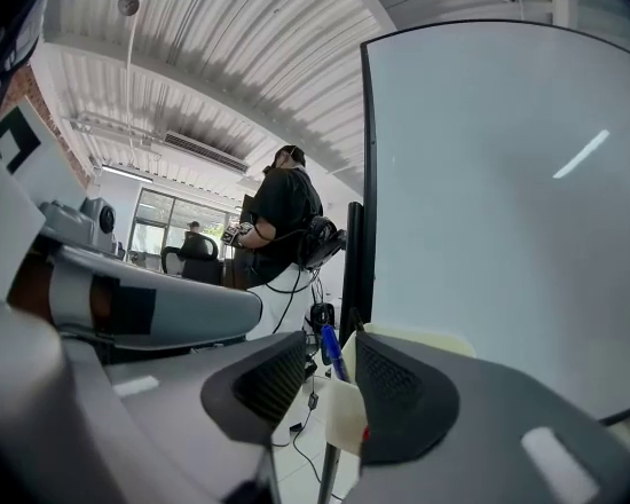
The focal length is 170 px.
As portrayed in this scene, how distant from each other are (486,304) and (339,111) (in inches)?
93.45

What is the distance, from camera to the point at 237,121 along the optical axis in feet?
6.42

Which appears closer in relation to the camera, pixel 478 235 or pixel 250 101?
pixel 478 235

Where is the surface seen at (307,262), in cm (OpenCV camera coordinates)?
(-3.3, 4.8, 76.6)

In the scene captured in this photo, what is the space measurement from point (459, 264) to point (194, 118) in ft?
10.18

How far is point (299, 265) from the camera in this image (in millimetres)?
758

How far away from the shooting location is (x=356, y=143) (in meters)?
2.26

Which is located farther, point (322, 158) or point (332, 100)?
point (322, 158)

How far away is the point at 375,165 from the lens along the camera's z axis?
24.4 centimetres

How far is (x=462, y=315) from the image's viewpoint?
14.9 cm

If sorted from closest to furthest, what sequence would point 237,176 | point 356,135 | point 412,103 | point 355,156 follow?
point 412,103 < point 356,135 < point 355,156 < point 237,176

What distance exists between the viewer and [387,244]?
0.706 ft

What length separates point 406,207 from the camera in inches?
8.17

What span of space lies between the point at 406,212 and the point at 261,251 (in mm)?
631

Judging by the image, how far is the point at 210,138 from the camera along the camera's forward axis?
7.319ft

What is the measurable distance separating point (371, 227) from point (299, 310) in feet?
2.09

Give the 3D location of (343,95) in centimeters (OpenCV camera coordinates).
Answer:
(26.9, -171.9, 148.8)
